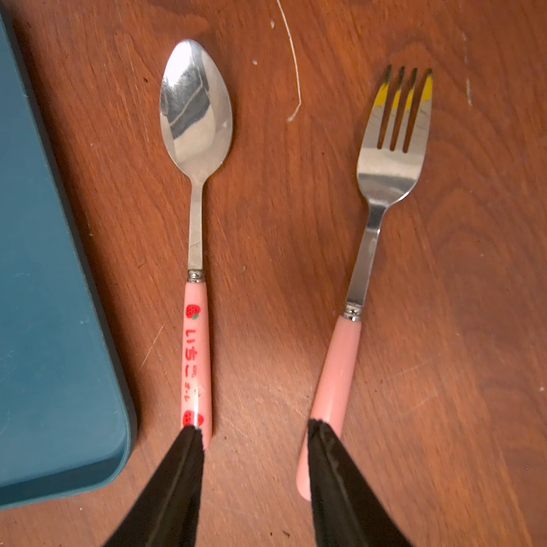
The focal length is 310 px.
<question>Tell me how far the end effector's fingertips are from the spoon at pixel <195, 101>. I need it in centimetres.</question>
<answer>~12.6 centimetres</answer>
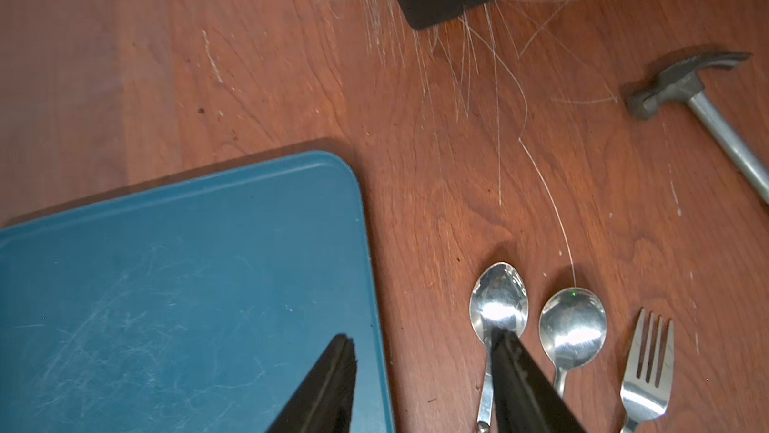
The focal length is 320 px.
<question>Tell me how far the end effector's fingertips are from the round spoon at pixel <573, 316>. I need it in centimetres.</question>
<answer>~12.8 centimetres</answer>
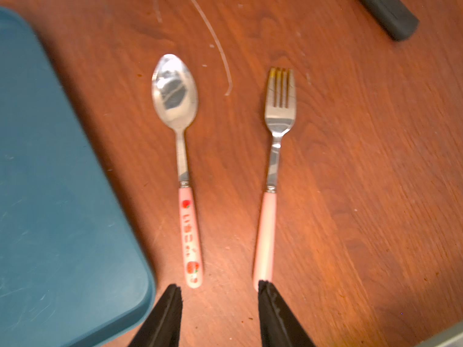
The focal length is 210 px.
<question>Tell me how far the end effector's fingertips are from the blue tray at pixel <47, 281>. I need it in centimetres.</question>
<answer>~17.5 centimetres</answer>
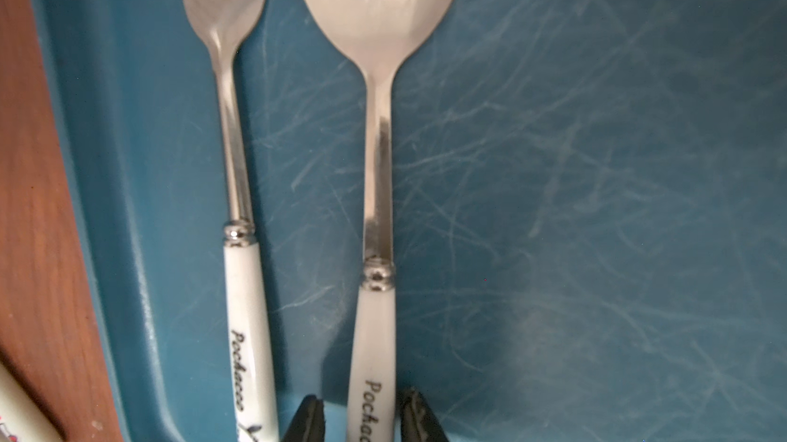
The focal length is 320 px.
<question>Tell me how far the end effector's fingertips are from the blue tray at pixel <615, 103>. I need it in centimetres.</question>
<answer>~9.8 centimetres</answer>
